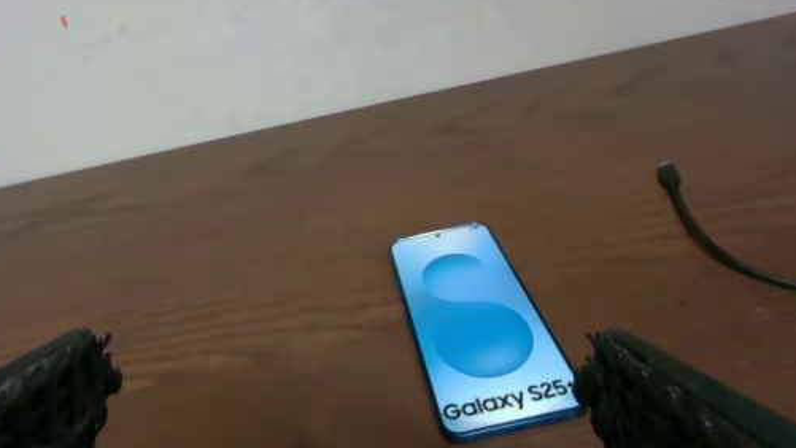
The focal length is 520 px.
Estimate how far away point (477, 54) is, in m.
0.62
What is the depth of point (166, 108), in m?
0.59
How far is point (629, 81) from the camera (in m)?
0.56
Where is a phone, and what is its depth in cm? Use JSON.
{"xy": [493, 359], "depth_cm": 27.6}
